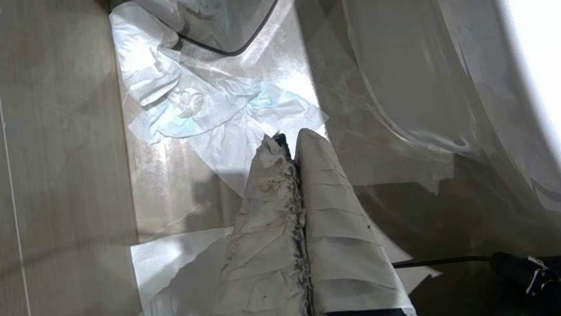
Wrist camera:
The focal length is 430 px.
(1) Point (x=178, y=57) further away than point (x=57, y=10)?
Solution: yes
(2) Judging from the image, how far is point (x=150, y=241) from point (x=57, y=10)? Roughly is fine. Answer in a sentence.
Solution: My estimate is 325 mm.
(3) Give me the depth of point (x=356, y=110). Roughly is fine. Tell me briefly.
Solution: 643 mm from the camera.
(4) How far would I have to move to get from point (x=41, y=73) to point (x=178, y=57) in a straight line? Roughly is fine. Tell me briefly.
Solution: ~211 mm
